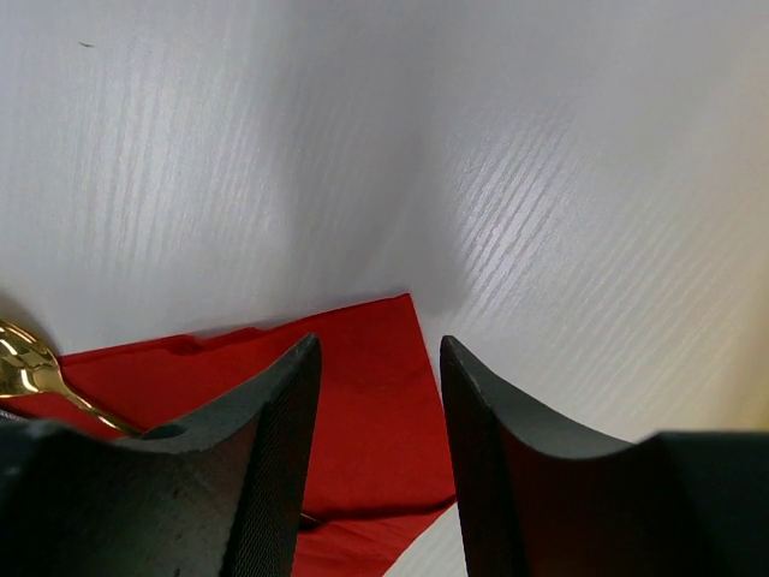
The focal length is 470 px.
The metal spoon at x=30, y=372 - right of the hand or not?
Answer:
Nope
